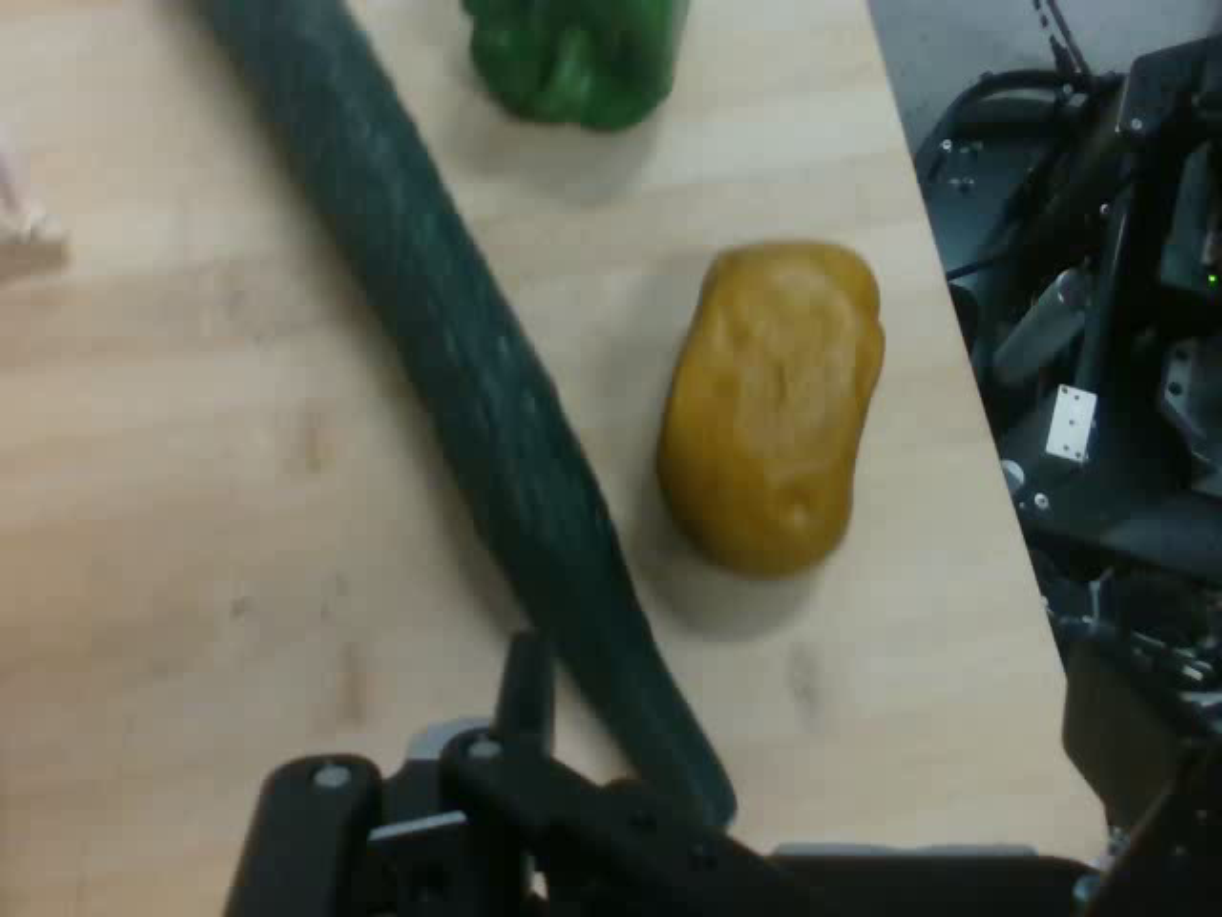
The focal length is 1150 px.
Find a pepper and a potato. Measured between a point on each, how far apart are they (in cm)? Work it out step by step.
Pepper: at (583, 62), depth ≈ 33.8 cm
Potato: at (778, 371), depth ≈ 29.5 cm
Difference across the image ≈ 10.6 cm
Depth difference = 33.8 − 29.5 = 4.3 cm
Total distance = √(difference across the image² + depth difference²) = √(10.6² + 4.3²) = 11.4 cm
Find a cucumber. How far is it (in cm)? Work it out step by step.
Position in the image: (354, 148)
Edge pixels: (434, 426), (542, 368)
Apparent size = √((542 − 434)² + (426 − 368)²) = 123 px
Physical size ≈ 3.3 cm
Distance from the camera = focal length × physical size ÷ apparent size = 1150 × 3.3 ÷ 123 = 30.9 cm
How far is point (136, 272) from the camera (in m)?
0.348
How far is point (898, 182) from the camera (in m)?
0.364
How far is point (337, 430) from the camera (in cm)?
33.8
